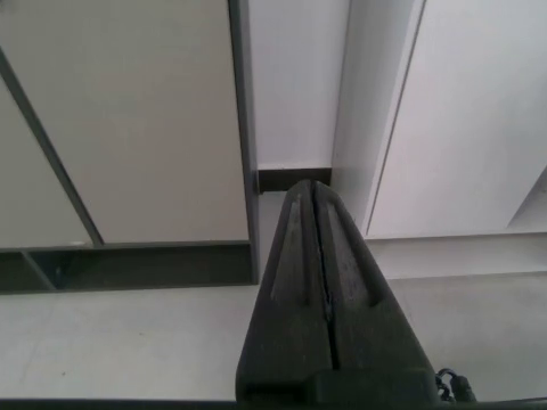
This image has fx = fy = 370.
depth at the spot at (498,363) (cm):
58.1
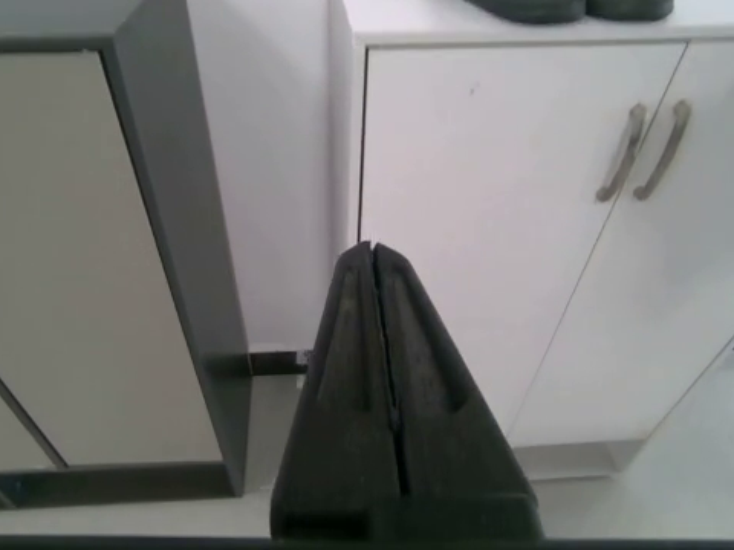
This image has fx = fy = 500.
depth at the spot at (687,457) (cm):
83.2
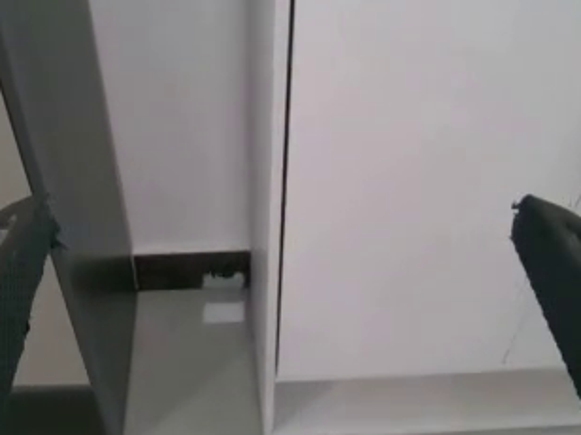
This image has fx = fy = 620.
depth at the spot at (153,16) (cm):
61.8
